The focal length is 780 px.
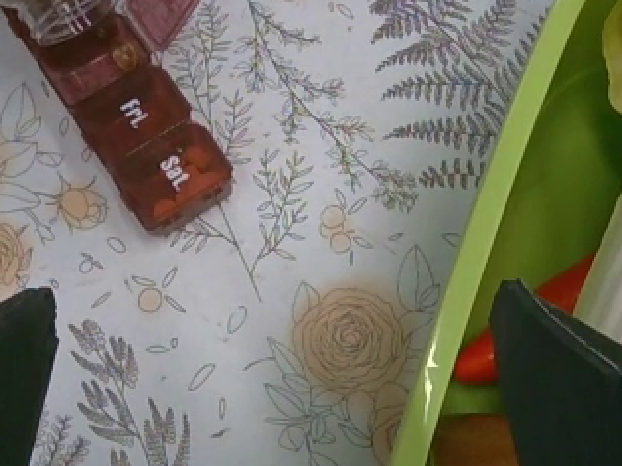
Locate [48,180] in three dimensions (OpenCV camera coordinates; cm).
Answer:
(-10.4, -2.1, 30.2)

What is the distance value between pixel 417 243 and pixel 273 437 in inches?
3.59

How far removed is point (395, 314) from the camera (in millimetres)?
296

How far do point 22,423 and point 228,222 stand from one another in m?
0.177

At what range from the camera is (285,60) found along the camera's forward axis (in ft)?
1.053

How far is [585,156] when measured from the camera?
304 mm

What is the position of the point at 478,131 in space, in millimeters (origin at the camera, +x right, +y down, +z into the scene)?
(68, -41, 317)

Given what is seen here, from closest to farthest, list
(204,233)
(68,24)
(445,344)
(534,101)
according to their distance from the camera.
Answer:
(445,344) → (534,101) → (68,24) → (204,233)

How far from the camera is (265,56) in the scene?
1.053ft

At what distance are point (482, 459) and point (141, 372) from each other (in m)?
0.126

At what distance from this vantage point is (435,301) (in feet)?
0.979

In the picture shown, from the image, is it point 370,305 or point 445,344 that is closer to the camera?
point 445,344

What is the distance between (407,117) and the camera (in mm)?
317

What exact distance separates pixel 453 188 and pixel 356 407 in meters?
0.094

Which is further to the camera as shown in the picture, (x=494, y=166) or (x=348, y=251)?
(x=348, y=251)

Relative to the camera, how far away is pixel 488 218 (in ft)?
0.734

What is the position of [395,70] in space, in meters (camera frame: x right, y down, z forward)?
(0.035, -0.068, 0.323)

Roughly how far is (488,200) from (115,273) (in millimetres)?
146

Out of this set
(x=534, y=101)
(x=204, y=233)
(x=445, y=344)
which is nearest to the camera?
(x=445, y=344)

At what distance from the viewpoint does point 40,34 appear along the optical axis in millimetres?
276

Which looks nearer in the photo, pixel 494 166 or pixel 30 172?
pixel 494 166

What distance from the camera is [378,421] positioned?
286 mm

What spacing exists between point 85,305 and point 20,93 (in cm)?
9.3
